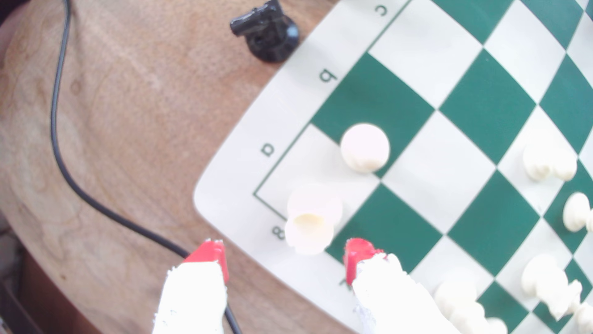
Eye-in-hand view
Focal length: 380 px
distance camera the surface at (332,117)
A rough figure will do. Answer: 144 millimetres.
Give the depth of the surface at (317,63) relative to the camera. A rough figure will do. Answer: 141 millimetres.
The surface at (157,254) is how far from the camera? A rough figure will do. Answer: 159 millimetres.
What's the distance from my viewpoint to the surface at (434,263)? A rough figure will do. Answer: 150 millimetres.
Would you say the surface at (207,219) sits under 80 millimetres away from the camera? (yes/no) Answer: No.
Which is at a greater distance from the camera, the surface at (275,23) or the surface at (460,135)? Answer: The surface at (460,135).
